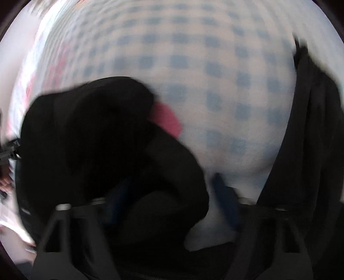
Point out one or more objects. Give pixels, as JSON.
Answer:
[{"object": "black garment", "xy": [96, 140]}]

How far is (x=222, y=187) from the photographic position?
0.299 ft

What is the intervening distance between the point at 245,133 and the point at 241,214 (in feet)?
0.205

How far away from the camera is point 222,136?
0.101m

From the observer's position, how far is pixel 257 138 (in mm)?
94

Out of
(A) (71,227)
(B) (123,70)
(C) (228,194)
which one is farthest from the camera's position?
(B) (123,70)

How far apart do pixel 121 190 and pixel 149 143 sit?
4.3 centimetres

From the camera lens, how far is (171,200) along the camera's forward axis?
9.1 cm

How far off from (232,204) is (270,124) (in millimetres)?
75

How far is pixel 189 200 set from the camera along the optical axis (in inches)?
3.57

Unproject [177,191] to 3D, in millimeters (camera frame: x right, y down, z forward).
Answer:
(4, 35, 91)

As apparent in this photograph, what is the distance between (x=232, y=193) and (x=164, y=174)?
5.1 cm

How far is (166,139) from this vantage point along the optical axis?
0.106 meters

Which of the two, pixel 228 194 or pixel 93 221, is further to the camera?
pixel 228 194

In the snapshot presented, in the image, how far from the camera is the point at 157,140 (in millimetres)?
105

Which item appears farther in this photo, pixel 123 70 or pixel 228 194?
pixel 123 70

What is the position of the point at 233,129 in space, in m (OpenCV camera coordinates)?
(0.050, -0.011, 0.099)

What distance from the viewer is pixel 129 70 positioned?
0.120m
